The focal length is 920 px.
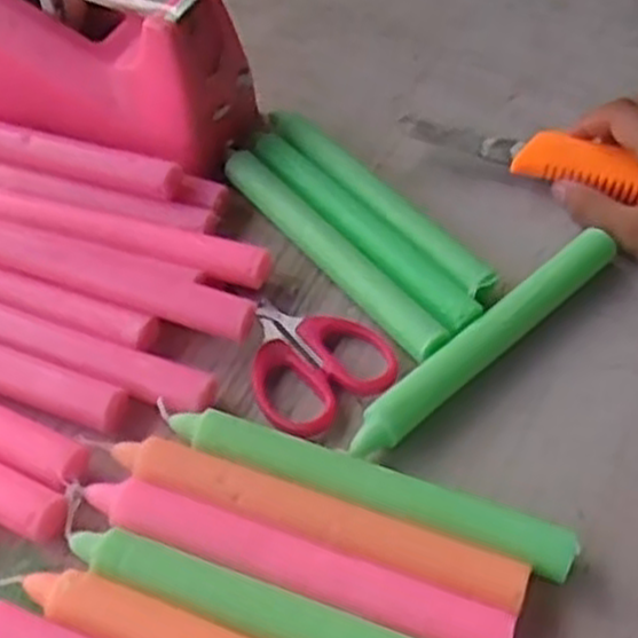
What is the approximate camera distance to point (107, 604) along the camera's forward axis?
0.335m

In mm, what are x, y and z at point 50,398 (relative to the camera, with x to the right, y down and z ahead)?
(-111, 32, 395)

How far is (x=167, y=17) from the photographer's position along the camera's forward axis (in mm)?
434

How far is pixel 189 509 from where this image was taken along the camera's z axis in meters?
0.355

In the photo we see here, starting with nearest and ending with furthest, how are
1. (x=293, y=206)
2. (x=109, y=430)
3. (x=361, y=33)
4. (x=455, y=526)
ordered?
(x=455, y=526) → (x=109, y=430) → (x=293, y=206) → (x=361, y=33)

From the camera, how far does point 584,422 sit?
1.290 ft

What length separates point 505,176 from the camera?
482 mm

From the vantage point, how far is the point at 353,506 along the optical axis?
13.87 inches

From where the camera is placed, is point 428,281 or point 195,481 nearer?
point 195,481

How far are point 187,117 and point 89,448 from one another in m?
0.171

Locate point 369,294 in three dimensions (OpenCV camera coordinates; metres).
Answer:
(0.023, -0.011, 0.423)

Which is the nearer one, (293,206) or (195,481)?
(195,481)

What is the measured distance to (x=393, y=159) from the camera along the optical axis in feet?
1.623

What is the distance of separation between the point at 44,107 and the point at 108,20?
0.056 m

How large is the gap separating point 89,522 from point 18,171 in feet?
0.650

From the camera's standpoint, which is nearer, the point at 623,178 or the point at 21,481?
the point at 21,481

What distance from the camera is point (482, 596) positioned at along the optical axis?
1.089 ft

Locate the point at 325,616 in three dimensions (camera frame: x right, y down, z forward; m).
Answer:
(0.003, 0.103, 0.329)

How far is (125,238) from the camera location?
0.445 m

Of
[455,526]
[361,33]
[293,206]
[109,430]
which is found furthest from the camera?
[361,33]

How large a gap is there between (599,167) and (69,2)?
11.23 inches

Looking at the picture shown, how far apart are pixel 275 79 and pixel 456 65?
0.111 meters

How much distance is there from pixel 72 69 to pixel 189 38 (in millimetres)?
64
